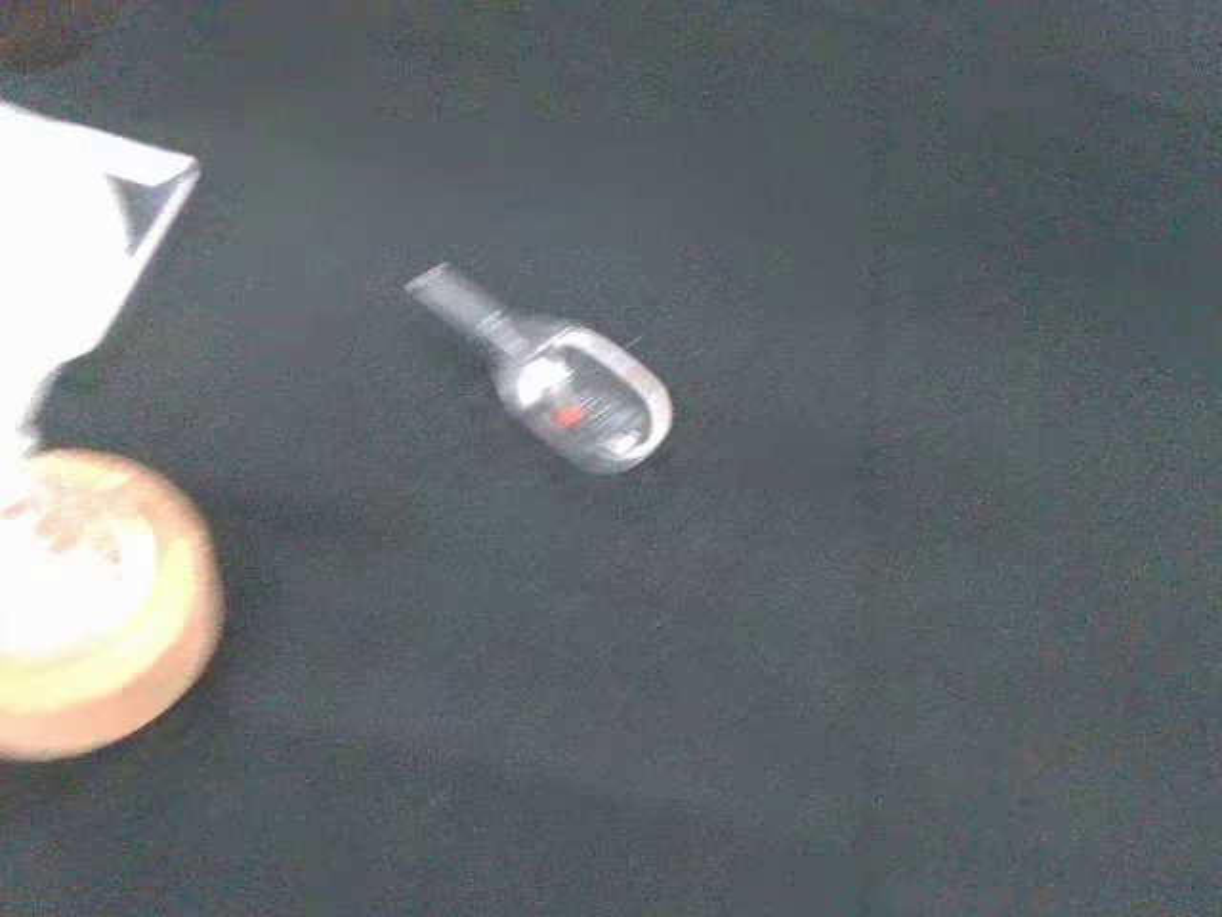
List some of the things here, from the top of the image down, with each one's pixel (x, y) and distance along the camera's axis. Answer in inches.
1. clear plastic scoop: [577, 390]; 15.6 in
2. round wooden bowl: [81, 671]; 11.6 in

